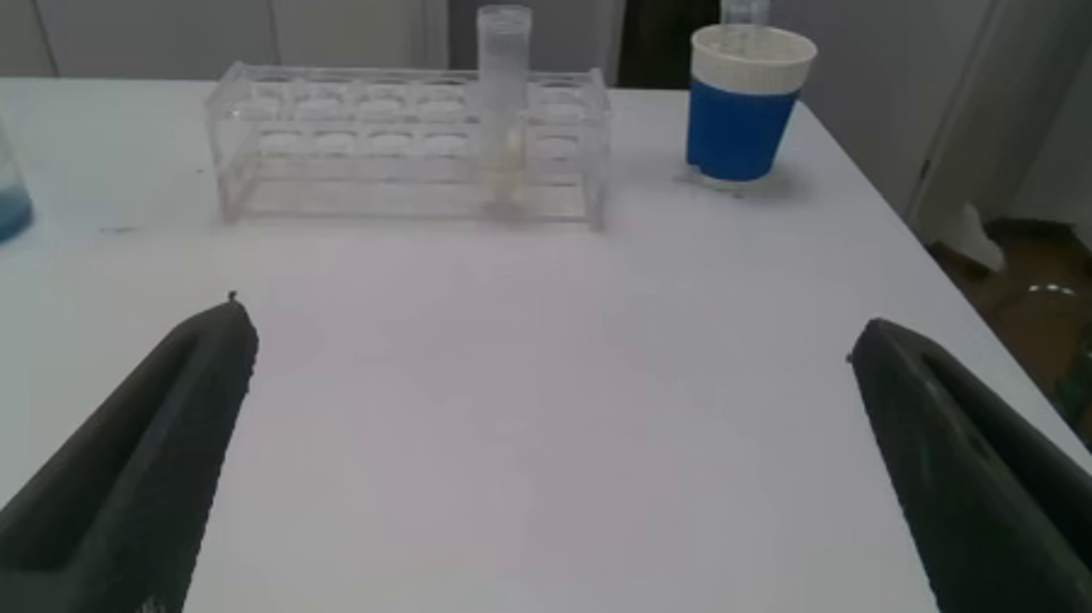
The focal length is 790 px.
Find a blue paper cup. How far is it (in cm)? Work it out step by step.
Position in the image: (744, 88)
Edge pixels: (746, 179), (755, 29)
Size in the image = sqrt((755 - 746)**2 + (179 - 29)**2) = 150 px
Real size ~ 9.7 cm
Depth = focal length * real size / size in the image = 790 * 9.7 / 150 = 51.1 cm
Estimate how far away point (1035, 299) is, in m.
1.661
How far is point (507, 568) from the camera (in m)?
0.296
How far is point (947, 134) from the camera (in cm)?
151.2
